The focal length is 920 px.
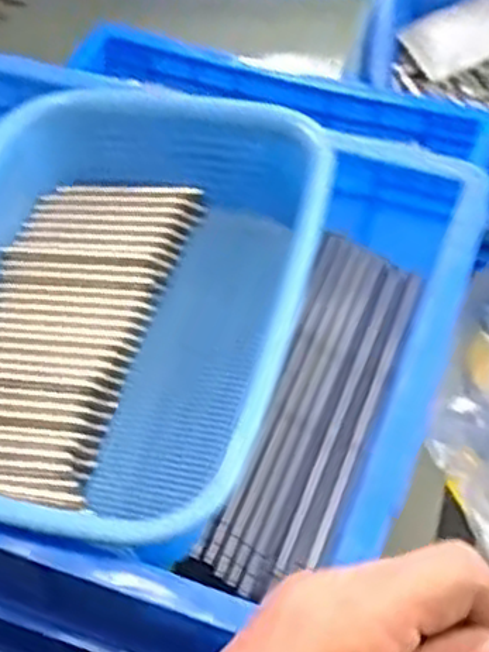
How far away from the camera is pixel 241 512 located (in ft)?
1.556

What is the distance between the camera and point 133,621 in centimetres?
46.7

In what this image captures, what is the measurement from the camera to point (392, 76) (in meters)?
1.035

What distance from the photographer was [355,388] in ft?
1.744

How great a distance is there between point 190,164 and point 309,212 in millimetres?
127

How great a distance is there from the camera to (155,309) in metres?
0.551

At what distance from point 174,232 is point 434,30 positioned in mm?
595

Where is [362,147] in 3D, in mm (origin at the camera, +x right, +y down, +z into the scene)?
(70, -103, 587)

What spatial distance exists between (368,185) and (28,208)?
0.206 meters

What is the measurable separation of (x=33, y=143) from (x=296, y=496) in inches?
10.51

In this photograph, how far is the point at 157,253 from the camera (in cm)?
57.4

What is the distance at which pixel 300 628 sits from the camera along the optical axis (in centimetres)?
26.1

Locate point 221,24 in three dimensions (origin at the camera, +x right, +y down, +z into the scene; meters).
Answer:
(-0.044, -0.501, 1.685)

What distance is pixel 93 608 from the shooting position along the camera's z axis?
1.547 ft

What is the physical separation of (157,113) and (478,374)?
609mm

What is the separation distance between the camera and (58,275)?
560 millimetres

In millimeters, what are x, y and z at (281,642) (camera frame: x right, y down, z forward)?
(11, 93, 260)
